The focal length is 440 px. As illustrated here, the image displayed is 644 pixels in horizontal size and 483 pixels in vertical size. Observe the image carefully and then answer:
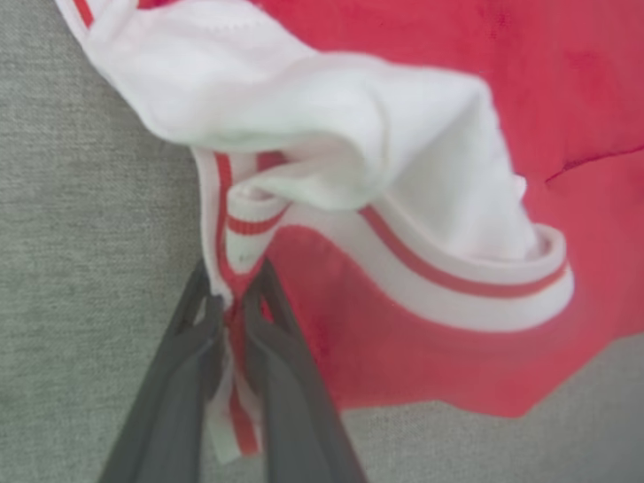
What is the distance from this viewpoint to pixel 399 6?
15.7 cm

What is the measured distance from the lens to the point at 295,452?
0.203ft

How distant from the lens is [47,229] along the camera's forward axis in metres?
0.108

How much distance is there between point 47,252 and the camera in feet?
0.355

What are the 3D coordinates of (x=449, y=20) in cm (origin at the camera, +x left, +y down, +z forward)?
(-4.6, -8.1, 16.6)

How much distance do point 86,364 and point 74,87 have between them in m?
0.078

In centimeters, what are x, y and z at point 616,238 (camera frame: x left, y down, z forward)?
(-11.8, -0.1, 19.5)

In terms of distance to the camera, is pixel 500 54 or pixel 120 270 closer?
pixel 120 270

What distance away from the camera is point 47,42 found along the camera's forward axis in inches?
4.31

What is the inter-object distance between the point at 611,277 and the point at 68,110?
21.0 cm

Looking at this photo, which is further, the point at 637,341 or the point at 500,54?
the point at 637,341

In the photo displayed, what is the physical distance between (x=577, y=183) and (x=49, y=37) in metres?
0.199

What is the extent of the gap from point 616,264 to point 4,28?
0.764 feet

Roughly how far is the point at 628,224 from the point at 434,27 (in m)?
0.117

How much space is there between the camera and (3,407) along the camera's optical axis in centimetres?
10.4

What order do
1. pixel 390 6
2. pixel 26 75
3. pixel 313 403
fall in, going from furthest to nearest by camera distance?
pixel 390 6 → pixel 26 75 → pixel 313 403

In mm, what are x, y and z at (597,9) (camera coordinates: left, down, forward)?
(-118, -101, 203)

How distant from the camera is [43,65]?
109mm

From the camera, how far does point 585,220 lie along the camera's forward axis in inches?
7.53

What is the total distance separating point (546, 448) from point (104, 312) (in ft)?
0.624

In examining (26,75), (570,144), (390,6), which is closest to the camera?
(26,75)

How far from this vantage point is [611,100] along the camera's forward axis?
0.203 metres

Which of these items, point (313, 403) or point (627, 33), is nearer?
point (313, 403)
